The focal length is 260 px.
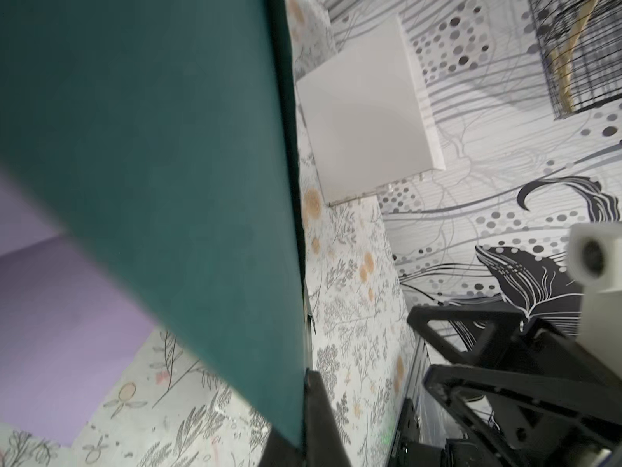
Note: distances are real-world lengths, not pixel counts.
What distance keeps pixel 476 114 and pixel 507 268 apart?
0.31m

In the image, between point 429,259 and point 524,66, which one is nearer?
point 524,66

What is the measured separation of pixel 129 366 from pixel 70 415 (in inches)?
1.19

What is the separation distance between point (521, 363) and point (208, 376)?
0.734 feet

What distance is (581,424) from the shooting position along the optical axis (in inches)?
4.84

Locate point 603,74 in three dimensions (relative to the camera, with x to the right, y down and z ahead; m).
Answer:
(0.460, -0.236, 0.436)

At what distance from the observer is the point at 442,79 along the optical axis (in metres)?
0.55

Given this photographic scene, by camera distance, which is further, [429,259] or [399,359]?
[429,259]

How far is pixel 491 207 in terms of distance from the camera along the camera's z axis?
0.57m

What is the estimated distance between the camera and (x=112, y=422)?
5.46 inches

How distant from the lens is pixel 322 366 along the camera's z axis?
31.4 centimetres

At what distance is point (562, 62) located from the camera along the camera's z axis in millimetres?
462

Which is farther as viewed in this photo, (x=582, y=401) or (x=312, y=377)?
(x=582, y=401)

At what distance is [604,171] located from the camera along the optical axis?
18.85 inches

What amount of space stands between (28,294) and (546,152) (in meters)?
0.71

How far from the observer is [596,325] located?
157 millimetres

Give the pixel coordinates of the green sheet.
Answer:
[164, 162]

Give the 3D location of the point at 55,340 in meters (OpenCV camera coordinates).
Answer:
(-0.128, 0.050, 0.125)
